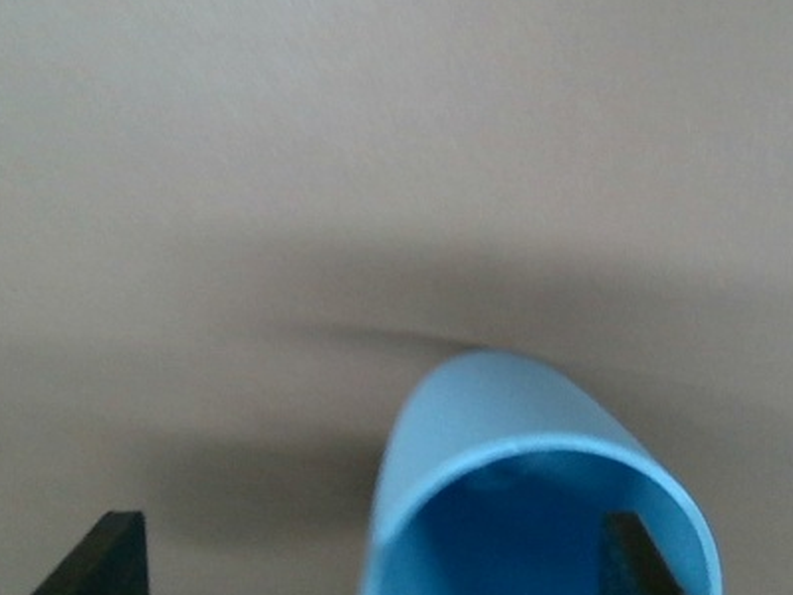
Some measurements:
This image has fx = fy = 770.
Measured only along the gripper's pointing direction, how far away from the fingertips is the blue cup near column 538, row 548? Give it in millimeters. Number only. 74
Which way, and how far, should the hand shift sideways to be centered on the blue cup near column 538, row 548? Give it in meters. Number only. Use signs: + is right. 0.047
